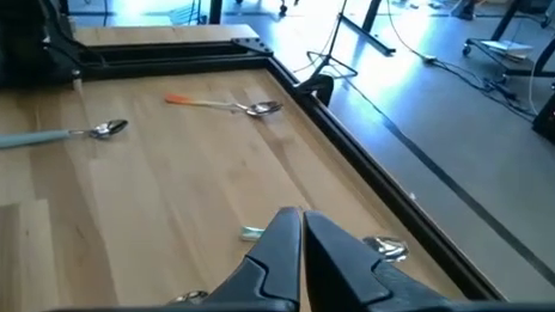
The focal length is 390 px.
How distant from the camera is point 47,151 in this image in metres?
0.44

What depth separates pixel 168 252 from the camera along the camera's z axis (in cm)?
37.5

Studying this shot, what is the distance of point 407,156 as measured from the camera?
221.2 cm

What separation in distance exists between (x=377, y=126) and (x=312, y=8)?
6.070 ft

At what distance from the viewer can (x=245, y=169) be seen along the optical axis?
48.9 centimetres

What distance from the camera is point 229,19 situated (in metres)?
3.18

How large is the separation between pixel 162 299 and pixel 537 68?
3.75m

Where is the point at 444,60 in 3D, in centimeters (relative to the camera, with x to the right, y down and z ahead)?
(144.1, -82.7, 337.6)

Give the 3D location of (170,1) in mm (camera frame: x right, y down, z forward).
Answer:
(-862, -1241, 3117)

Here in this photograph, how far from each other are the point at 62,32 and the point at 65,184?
0.848 feet

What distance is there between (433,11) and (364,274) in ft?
16.61

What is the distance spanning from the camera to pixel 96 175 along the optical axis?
43.2cm

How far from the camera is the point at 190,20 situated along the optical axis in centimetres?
290.7

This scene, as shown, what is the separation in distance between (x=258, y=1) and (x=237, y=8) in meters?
0.32

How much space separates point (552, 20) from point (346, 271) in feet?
18.61

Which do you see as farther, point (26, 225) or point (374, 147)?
point (374, 147)

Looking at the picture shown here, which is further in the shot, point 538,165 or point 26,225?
point 538,165

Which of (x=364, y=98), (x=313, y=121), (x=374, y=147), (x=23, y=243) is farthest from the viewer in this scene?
(x=364, y=98)

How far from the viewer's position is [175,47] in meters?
0.67

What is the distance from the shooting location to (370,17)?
3.46 metres

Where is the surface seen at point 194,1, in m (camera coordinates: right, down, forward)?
(-0.688, -1.275, 3.206)

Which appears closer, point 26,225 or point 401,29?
point 26,225

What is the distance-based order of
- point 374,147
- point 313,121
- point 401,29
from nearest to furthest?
point 313,121 < point 374,147 < point 401,29
